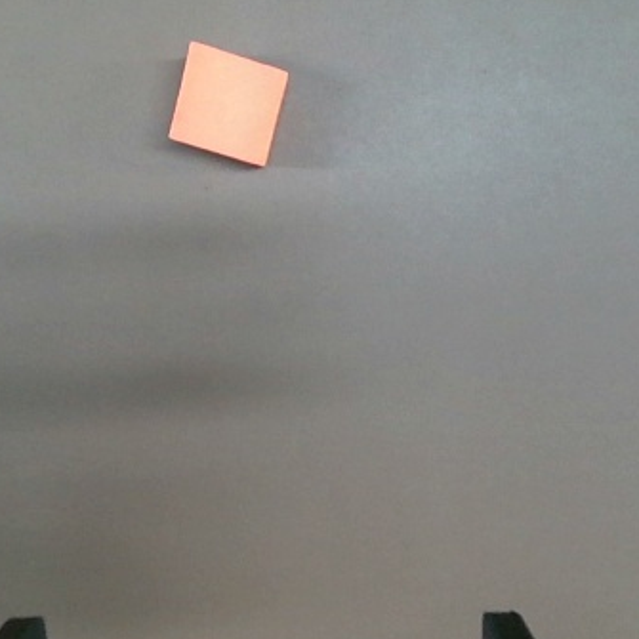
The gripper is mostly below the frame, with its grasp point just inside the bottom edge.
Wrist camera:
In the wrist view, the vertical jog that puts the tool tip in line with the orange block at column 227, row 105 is 18.0 cm up.
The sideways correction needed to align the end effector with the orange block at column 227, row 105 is 4.0 cm left.
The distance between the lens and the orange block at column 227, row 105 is 45.4 cm.
